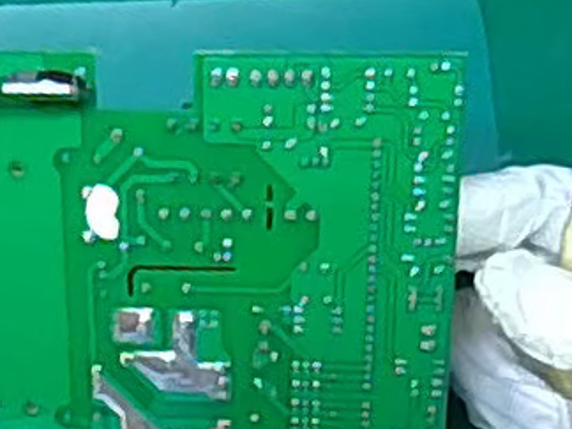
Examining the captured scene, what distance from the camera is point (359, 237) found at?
0.28 meters

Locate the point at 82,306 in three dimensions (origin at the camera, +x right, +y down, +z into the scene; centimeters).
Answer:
(-5.1, 2.3, 28.2)

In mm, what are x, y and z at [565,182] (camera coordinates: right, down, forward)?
(71, -8, 302)

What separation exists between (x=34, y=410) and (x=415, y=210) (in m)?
0.11

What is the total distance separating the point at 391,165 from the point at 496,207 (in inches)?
1.46

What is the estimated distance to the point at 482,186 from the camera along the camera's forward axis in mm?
296

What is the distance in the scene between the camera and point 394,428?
0.29m

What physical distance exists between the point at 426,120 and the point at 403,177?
14 millimetres

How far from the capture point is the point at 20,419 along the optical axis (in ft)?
0.95

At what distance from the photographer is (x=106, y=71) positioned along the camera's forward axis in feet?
1.19

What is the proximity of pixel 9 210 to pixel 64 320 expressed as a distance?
3.0 centimetres

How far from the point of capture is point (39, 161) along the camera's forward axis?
274 millimetres

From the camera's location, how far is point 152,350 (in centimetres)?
28.5

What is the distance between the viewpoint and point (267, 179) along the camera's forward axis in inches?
10.79

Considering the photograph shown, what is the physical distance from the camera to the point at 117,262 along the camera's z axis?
27.9 centimetres

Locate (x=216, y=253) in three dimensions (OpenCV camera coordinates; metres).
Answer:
(-0.017, 0.009, 0.278)

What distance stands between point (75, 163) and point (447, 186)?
3.46 inches

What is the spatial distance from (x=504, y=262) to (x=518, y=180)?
0.02m
